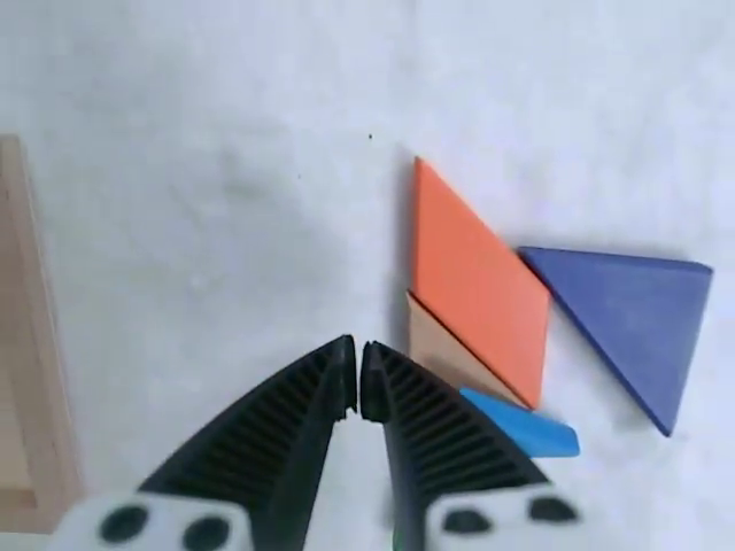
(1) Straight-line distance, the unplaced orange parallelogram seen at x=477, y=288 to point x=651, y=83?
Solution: roughly 63 mm
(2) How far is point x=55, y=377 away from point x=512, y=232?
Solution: roughly 136 mm
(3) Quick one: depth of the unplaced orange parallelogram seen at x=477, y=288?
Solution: roughly 131 mm
